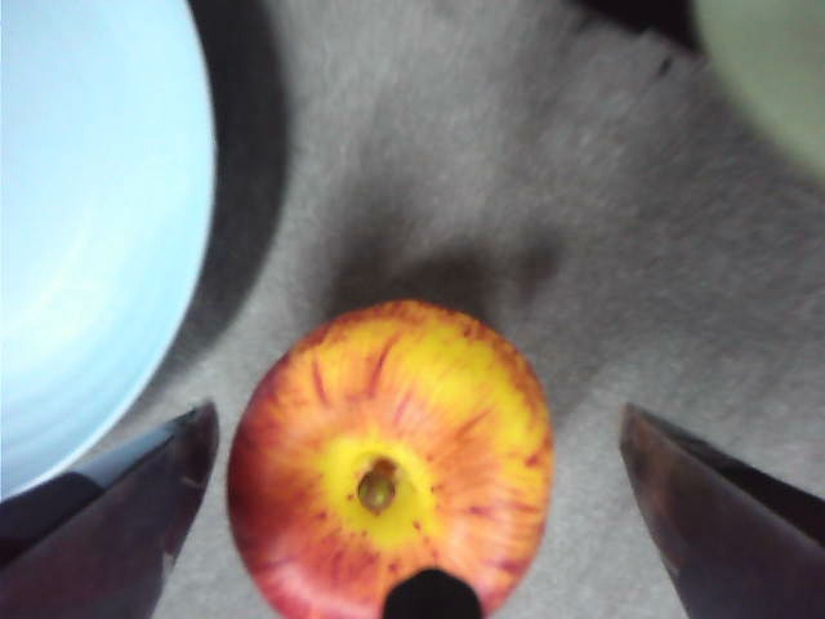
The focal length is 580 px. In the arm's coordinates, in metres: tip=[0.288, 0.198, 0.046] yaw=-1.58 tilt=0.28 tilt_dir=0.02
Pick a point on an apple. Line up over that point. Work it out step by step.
Apple: pixel (393, 451)
Spot straight below the gripper: (422, 420)
Error right in the picture ≈ -0.005 m
Error up in the picture ≈ 0.002 m
Picture right, in the arm's axes = (cos(yaw), sin(yaw)) = (cos(-1.58), sin(-1.58)) = (-0.009, -1.000)
Picture up, in the arm's axes = (-sin(yaw), cos(yaw)) = (1.000, -0.009)
Move = error right × picture right + error up × picture up = -0.005 × (-0.009, -1.000) + 0.002 × (1.000, -0.009) = (0.002, 0.005) m
Goal = tip + move = (0.288, 0.198) + (0.002, 0.005) = (0.290, 0.203) m
Length of the move = √(0.002² + 0.005²) = 0.005 m
Lined up before the move (within 0.02 m)? 0.005 < 0.02, so yes
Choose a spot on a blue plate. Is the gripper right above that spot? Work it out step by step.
Blue plate: pixel (79, 219)
Spot straight below the gripper: (422, 420)
Error right in the picture ≈ -0.093 m
Error up in the picture ≈ 0.046 m
Picture right, in the arm's axes = (cos(yaw), sin(yaw)) = (cos(-1.58), sin(-1.58)) = (-0.009, -1.000)
Picture up, in the arm's axes = (-sin(yaw), cos(yaw)) = (1.000, -0.009)
Move = error right × picture right + error up × picture up = -0.093 × (-0.009, -1.000) + 0.046 × (1.000, -0.009) = (0.047, 0.093) m
Goal = tip + move = (0.288, 0.198) + (0.047, 0.093) = (0.335, 0.291) m
Length of the move = √(0.047² + 0.093²) = 0.104 m
Lined up (within 0.02 m)? 0.104 ≥ 0.02, so no
